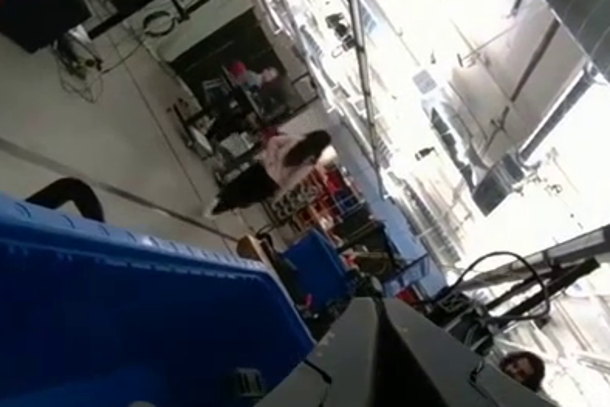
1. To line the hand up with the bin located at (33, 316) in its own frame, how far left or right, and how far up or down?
The gripper should go 19.4 cm to the left and 9.0 cm down.
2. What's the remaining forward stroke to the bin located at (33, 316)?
16.6 cm.
